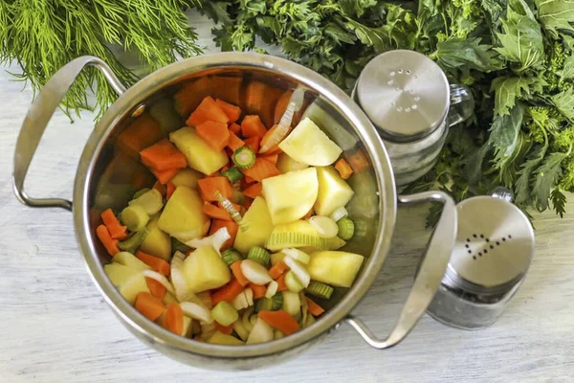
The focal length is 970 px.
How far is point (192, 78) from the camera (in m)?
0.52
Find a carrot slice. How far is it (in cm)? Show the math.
Position in the image: (163, 156)
Edges: (140, 153), (187, 160)
Apparent span = sqrt((187 - 140)**2 + (160 - 153)**2) = 48 px
Real span ~ 2.7 cm
Depth = focal length * real span / apparent span = 970 * 2.7 / 48 = 54.6 cm
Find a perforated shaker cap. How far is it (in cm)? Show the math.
Position in the image: (490, 246)
Edges: (478, 292), (501, 199)
Apparent span = sqrt((501 - 478)**2 + (292 - 199)**2) = 96 px
Real span ~ 5.3 cm
Depth = focal length * real span / apparent span = 970 * 5.3 / 96 = 53.6 cm
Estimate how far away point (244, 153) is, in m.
0.55
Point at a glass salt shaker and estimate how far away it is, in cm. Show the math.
Position in the image: (410, 109)
Edges: (393, 51), (429, 169)
Apparent span = sqrt((429 - 393)**2 + (169 - 51)**2) = 123 px
Real span ~ 7.0 cm
Depth = focal length * real span / apparent span = 970 * 7.0 / 123 = 55.2 cm
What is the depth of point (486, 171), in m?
0.58
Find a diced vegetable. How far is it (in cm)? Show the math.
Position in the image: (310, 145)
Edges: (287, 136), (338, 156)
Apparent span = sqrt((338 - 287)**2 + (156 - 136)**2) = 55 px
Real span ~ 3.0 cm
Depth = focal length * real span / apparent span = 970 * 3.0 / 55 = 52.9 cm
